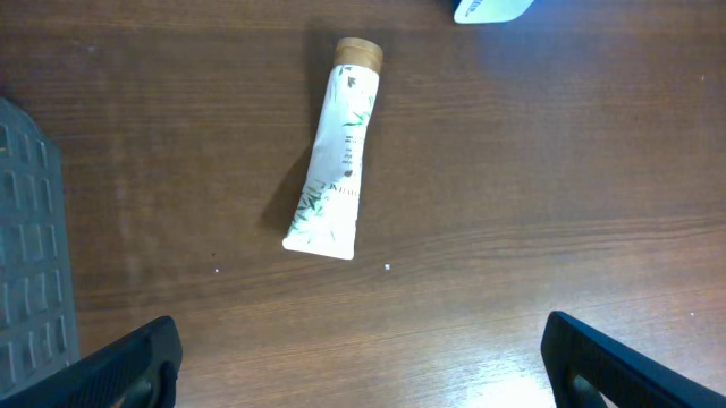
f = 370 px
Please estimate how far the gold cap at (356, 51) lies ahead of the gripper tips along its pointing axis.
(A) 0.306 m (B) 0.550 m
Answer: A
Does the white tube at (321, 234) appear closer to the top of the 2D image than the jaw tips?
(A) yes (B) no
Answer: A
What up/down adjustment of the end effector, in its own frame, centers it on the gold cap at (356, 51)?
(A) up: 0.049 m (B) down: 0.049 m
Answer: A
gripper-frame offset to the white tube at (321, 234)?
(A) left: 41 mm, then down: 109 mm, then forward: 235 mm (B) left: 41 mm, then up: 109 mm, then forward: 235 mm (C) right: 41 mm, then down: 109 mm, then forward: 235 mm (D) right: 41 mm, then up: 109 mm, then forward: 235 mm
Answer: A
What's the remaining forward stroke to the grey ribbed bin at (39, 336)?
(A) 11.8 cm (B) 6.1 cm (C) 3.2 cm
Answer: A
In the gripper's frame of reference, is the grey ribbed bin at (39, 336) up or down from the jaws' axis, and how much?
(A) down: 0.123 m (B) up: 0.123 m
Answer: A
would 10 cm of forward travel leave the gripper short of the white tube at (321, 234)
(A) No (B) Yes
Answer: B
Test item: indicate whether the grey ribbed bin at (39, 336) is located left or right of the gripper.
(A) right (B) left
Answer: B
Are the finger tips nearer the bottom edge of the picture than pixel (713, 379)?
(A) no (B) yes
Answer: A
